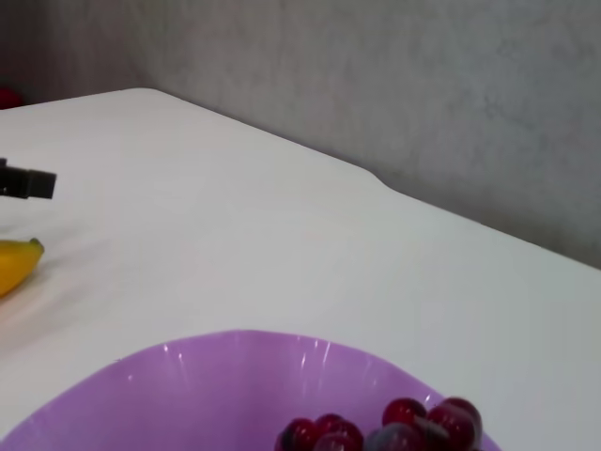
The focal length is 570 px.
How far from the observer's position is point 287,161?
0.678 metres

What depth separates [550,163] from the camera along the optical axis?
1.762 feet

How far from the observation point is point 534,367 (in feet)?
1.272

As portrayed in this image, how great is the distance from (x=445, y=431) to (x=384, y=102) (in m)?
0.446

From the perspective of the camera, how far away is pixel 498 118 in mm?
554

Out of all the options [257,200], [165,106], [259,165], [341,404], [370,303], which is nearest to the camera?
[341,404]

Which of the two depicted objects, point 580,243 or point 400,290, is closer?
point 400,290

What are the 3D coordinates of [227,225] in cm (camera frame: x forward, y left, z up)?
(51.4, 7.2, 0.1)

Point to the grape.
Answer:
[404,427]

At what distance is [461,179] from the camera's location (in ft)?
1.973

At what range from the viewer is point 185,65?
824mm

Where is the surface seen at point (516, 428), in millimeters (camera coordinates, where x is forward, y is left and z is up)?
(336, -122, -118)

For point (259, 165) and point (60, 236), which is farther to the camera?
point (259, 165)

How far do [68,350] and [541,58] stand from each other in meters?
0.450

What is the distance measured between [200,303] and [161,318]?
31mm

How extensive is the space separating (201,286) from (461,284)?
0.212 metres

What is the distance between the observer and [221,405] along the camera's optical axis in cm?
29.6

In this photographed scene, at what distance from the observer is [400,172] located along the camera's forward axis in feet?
2.124
